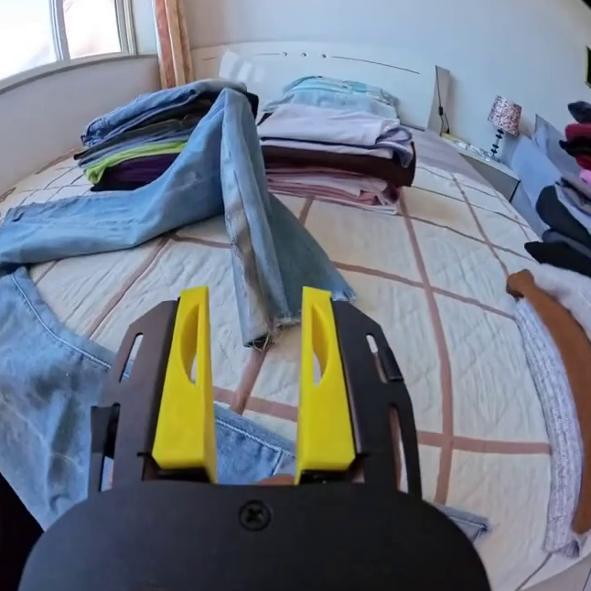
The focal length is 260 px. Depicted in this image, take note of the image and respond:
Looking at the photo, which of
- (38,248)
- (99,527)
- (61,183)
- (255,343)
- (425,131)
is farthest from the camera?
(425,131)

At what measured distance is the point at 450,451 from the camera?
18.2 centimetres

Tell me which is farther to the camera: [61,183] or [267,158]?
[61,183]

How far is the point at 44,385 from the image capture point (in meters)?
0.177

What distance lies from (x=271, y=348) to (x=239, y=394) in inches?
2.23

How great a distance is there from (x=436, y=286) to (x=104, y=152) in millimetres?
746

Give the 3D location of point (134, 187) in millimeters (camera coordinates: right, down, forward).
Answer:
(-372, -271, 510)

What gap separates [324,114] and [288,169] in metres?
0.162

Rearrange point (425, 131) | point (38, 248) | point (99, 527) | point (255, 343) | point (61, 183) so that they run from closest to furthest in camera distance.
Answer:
point (99, 527) → point (255, 343) → point (38, 248) → point (61, 183) → point (425, 131)

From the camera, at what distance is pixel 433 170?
29.97 inches

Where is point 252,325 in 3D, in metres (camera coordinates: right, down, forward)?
(-0.041, 0.028, 0.240)

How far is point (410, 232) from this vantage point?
0.435 meters

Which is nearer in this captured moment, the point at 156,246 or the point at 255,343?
the point at 255,343

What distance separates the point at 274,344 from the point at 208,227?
24.2 cm

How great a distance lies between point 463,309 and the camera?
1.033 ft

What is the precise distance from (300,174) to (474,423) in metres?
0.474

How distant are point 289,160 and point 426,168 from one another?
0.580 m

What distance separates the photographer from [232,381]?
218 mm

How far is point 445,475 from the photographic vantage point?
167mm

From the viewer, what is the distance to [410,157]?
0.395 meters

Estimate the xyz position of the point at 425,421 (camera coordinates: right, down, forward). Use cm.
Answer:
(12.4, 11.1, 20.3)

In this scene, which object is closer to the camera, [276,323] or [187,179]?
[276,323]

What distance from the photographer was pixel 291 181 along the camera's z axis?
48.7cm
